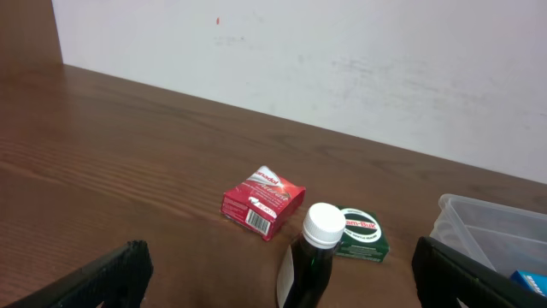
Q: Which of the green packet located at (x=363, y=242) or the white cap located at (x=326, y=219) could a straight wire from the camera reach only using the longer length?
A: the green packet
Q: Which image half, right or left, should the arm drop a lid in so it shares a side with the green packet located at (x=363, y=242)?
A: right
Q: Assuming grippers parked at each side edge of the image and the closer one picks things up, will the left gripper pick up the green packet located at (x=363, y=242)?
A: no
